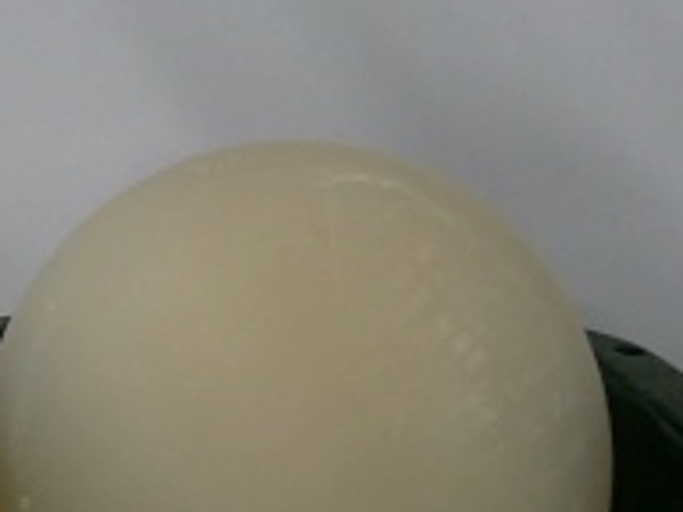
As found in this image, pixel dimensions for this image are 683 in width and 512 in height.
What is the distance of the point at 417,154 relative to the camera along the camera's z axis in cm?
12.1

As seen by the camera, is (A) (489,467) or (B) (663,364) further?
(B) (663,364)

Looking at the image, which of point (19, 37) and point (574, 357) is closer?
point (574, 357)

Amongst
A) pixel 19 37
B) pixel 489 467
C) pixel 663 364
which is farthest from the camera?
pixel 19 37

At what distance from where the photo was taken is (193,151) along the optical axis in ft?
0.38

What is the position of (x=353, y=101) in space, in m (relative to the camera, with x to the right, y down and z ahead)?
(0.001, -0.023, 0.122)

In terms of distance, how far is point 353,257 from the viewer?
7.2 cm

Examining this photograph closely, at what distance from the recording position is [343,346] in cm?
6.9

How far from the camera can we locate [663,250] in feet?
0.40

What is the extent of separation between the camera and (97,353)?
68 millimetres

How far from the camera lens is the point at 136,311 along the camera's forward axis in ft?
0.23

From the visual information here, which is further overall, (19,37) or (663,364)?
(19,37)

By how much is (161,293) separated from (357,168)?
2.3 centimetres

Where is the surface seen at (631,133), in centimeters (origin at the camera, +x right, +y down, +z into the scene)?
(4.2, -1.8, 12.7)

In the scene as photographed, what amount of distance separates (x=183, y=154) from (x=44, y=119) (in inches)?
0.88

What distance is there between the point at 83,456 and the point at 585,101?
0.310 feet

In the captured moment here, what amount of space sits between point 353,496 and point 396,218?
1.03 inches

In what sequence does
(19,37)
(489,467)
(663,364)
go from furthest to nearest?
(19,37) → (663,364) → (489,467)

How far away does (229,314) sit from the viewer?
0.07m

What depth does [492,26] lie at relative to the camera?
0.13m

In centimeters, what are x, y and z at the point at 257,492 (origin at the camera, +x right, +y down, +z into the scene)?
(-0.7, 2.0, 6.5)

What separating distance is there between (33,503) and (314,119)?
2.88 inches

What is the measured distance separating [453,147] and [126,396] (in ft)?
0.23
